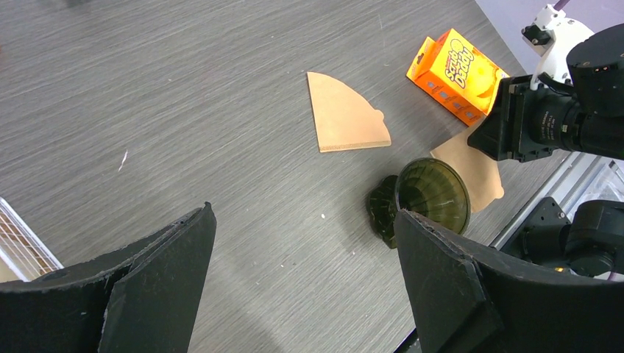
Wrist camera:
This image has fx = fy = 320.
Question: The brown paper coffee filter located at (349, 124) is the target. Which way does the orange sponge box located at (453, 73) have to move in the image to reach it, right or left?
Answer: Left.

Question: OK, so which way does the dark green dripper need to be slid to line up with the gripper, left or right in this view?
Answer: Left.

Question: Which direction on screen, down or up, brings the dark green dripper to the brown paper coffee filter?
Answer: Up.

Question: The dark green dripper doesn't move. Which direction in the frame, up or down, does the orange sponge box located at (453, 73) have to travel to reach it?
Answer: Down.

